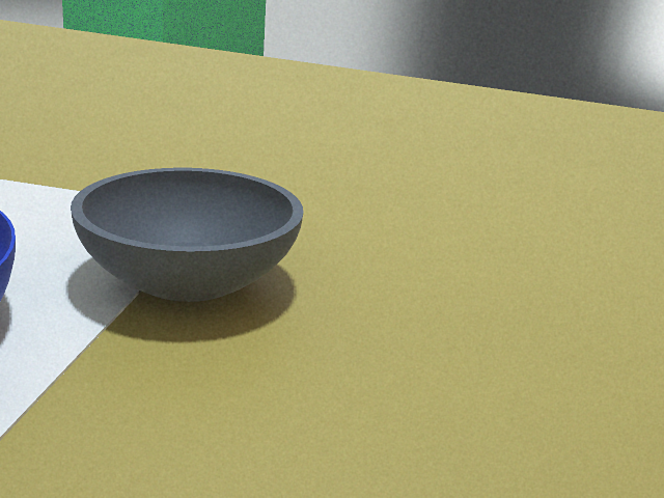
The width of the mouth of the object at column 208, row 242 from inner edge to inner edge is 3.1 inches.
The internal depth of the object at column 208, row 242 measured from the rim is 1.0 inches.
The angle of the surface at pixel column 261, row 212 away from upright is 26°.
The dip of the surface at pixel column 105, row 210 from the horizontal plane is 67°.
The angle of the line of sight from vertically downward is 66°.
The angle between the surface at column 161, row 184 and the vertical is 12°.
